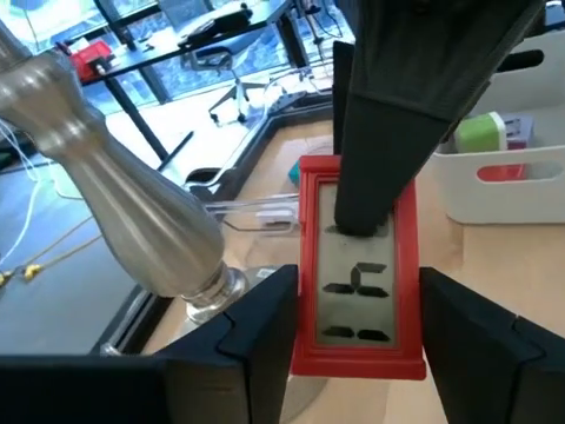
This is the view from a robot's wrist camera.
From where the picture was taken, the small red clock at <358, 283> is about 4.0 inches away.
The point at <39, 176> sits 158.8 inches from the camera.
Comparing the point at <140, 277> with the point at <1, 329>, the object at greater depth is the point at <1, 329>.
